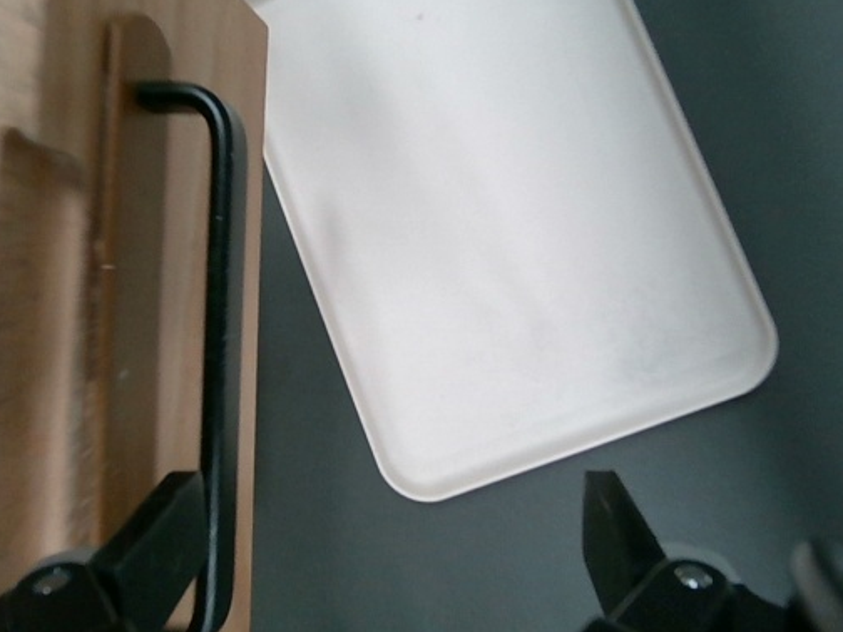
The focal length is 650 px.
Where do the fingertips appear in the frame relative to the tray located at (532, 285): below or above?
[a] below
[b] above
a
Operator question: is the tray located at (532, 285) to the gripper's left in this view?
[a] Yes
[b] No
b
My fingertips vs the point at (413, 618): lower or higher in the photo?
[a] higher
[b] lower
a
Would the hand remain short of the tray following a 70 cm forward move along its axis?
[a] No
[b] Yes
a
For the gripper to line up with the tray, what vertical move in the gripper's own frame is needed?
Up: 0.2 cm
